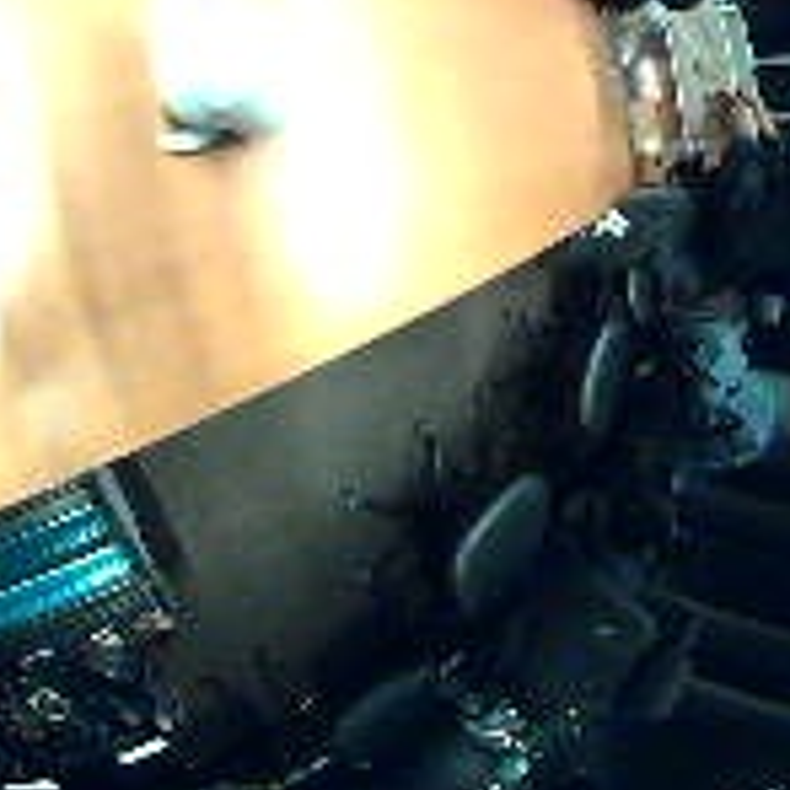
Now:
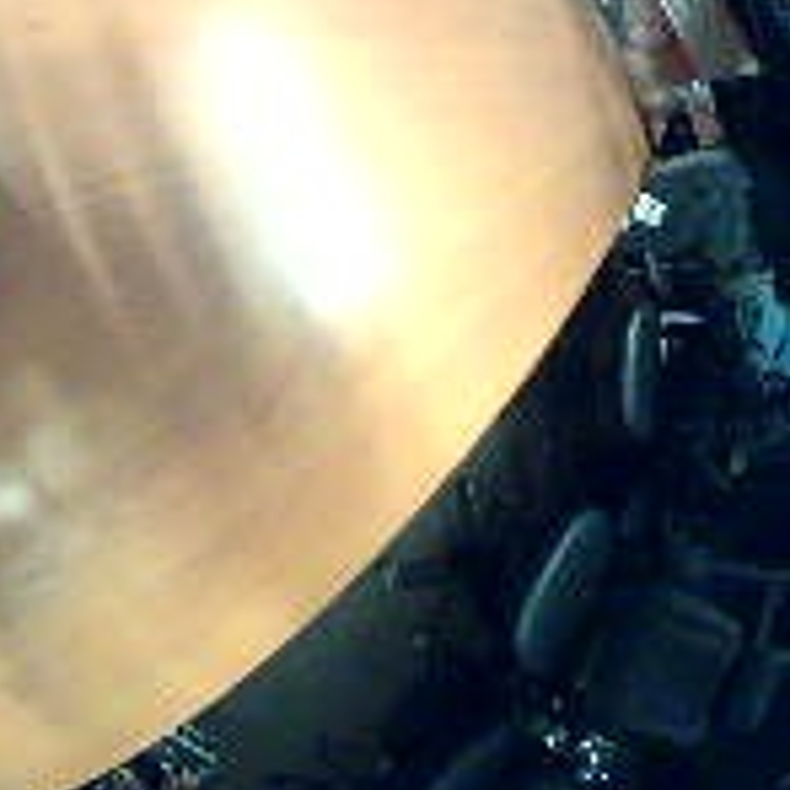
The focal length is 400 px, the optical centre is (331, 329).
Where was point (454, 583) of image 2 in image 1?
[403, 532]
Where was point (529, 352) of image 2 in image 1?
[490, 266]
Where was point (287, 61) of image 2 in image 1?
[392, 72]
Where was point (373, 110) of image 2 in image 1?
[427, 106]
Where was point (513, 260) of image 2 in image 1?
[490, 209]
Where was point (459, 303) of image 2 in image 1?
[452, 217]
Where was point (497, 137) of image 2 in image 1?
[496, 137]
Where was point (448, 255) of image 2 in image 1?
[451, 190]
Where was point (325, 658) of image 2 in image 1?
[280, 565]
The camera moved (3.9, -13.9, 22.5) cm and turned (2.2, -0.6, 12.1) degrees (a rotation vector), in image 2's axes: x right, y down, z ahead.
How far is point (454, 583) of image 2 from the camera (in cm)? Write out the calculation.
Same point in image 1: (403, 532)
Lens distortion: too large to triangulate
Depth by eye ≈ 139.9 cm
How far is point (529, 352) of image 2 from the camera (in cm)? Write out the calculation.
Same point in image 1: (490, 266)
Lens distortion: too large to triangulate
Depth by eye ≈ 33.8 cm
